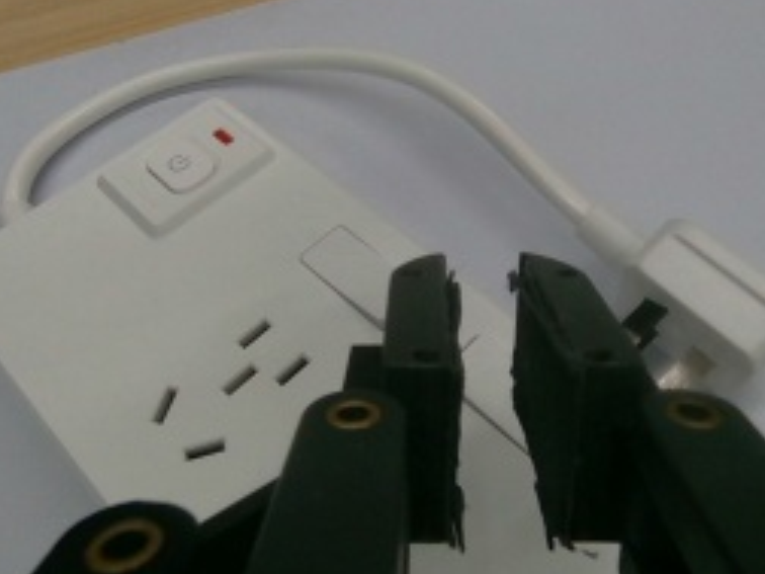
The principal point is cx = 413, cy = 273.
Q: Where would the plug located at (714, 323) be in the camera's coordinate system (x right, y down, z forward)? Give x, y, z in inches.
A: 2.5, 0.4, 5.5
Q: What is the camera-relative position of the power button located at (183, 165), in inches, with the axes x right, y down, z forward?
A: -2.3, -1.1, 6.7
Q: What would the coordinates of the power strip be in the camera's reference frame (x right, y down, z forward), in inches?
A: -2.2, 0.3, 5.9
